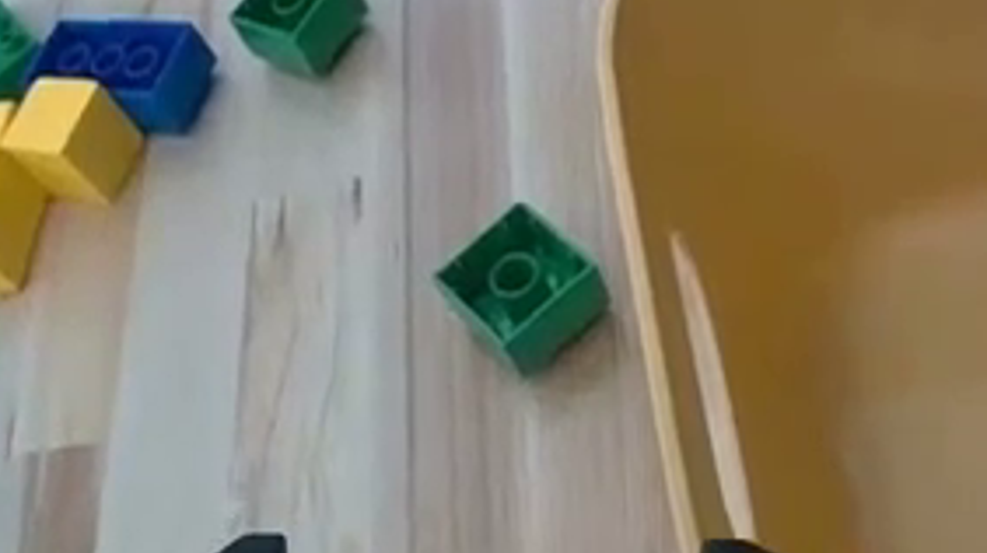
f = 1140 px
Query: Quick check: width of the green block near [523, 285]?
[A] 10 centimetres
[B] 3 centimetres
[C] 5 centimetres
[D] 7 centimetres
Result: B
